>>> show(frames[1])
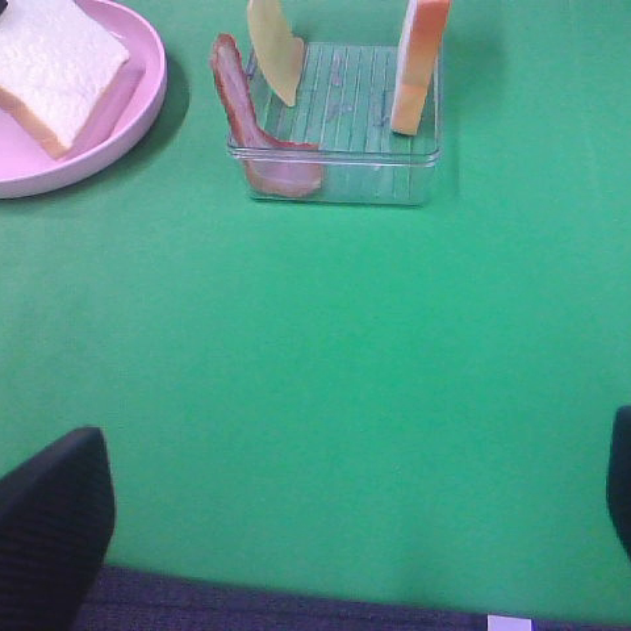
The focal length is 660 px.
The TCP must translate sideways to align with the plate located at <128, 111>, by 155 mm to the left.
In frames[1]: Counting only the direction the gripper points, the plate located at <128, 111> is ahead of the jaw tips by 405 mm.
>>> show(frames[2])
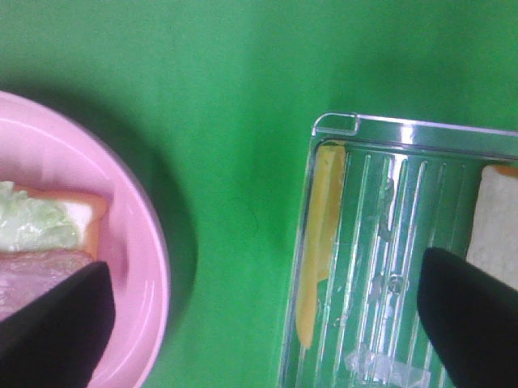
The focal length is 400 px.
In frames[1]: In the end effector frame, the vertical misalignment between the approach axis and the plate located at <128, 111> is 23 mm up.
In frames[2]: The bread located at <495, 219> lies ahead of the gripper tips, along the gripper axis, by 90 mm.
